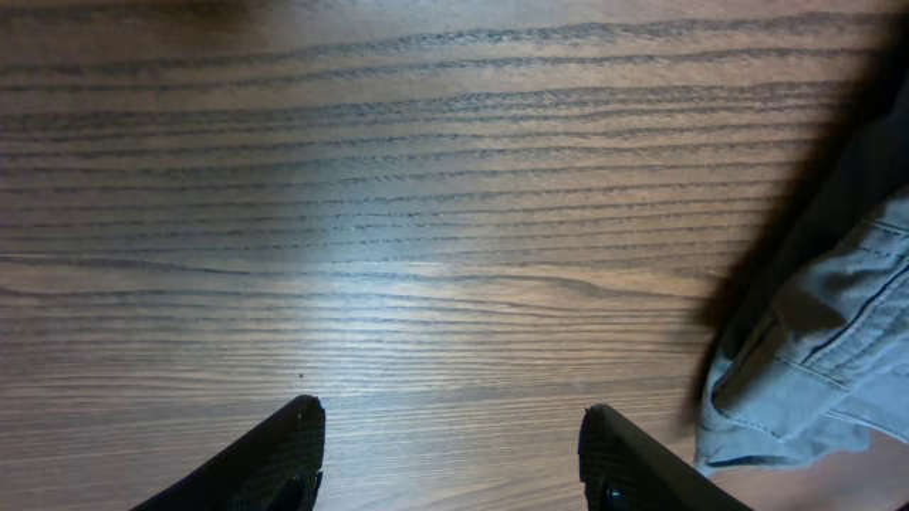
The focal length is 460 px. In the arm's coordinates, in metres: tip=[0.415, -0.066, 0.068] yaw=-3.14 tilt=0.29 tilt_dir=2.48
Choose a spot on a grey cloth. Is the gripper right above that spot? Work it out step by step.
Grey cloth: pixel (810, 369)
Spot straight below the gripper: (403, 227)
Offset right in the picture ≈ 0.164 m
Offset up in the picture ≈ -0.067 m
Picture right, in the arm's axes = (cos(yaw), sin(yaw)) = (cos(-3.14), sin(-3.14)) = (-1.000, -0.002)
Picture up, in the arm's axes = (-sin(yaw), cos(yaw)) = (0.002, -1.000)
Move = offset right × picture right + offset up × picture up = 0.164 × (-1.000, -0.002) + (-0.067) × (0.002, -1.000) = (-0.164, 0.067) m
Goal = tip + move = (0.415, -0.066) + (-0.164, 0.067) = (0.251, 0.001) m
Length of the move = √((-0.164)² + 0.067²) = 0.177 m
Lined up (within 0.02 m)? 0.177 ≥ 0.02, so no
